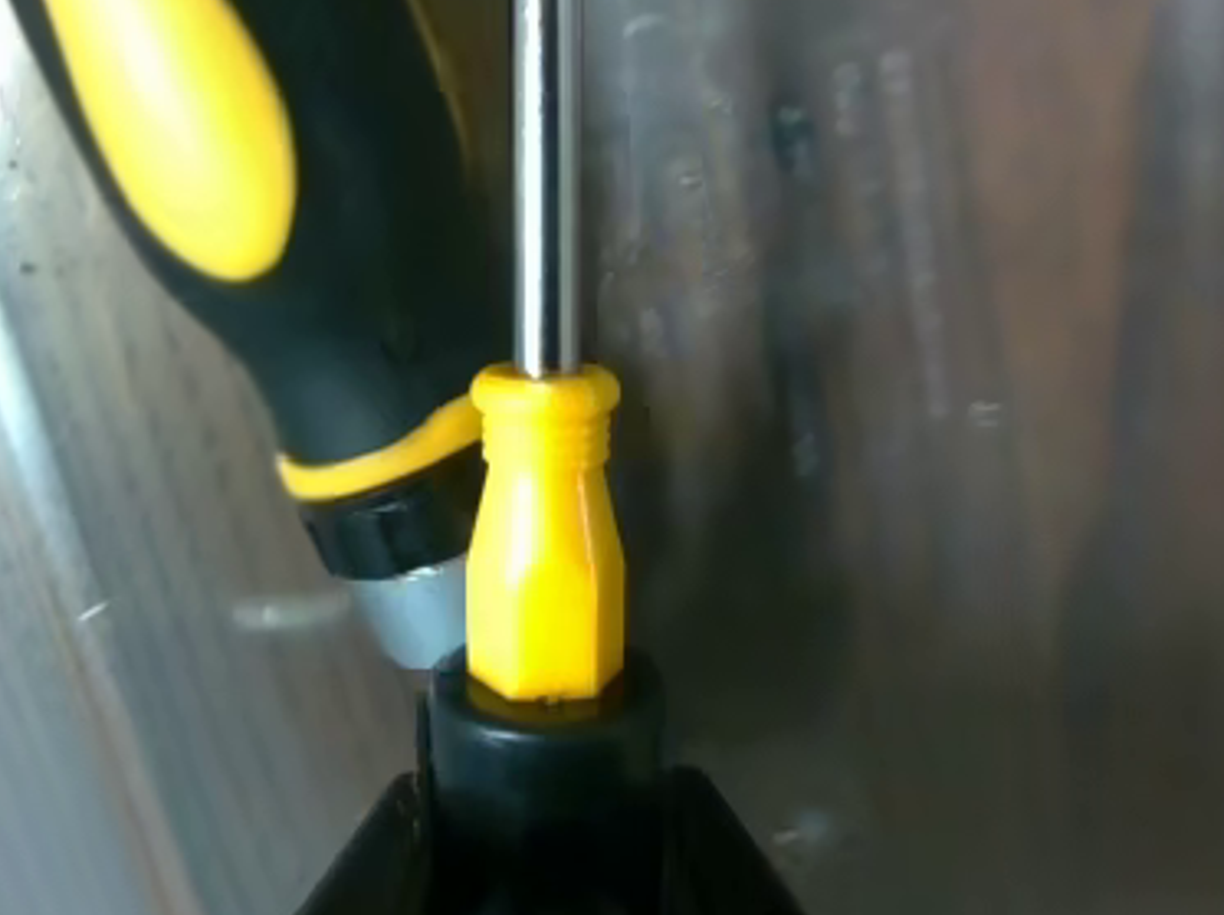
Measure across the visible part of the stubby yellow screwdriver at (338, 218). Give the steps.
Physical size: about 2.6 cm
Edges: (167, 288), (462, 168)
Size in pixels = sqrt((462 - 167)^2 + (288 - 168)^2) = 318 px
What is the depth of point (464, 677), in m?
0.09
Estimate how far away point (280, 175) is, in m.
0.08
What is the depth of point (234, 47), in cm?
7.7
